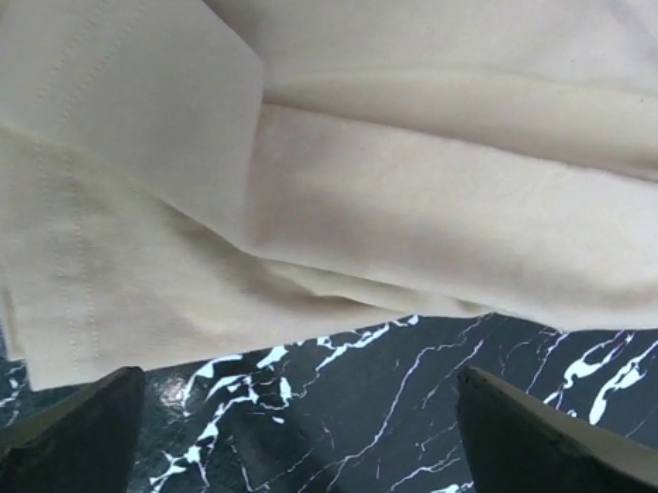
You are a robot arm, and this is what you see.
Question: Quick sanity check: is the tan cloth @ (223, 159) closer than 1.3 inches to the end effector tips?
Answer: No.

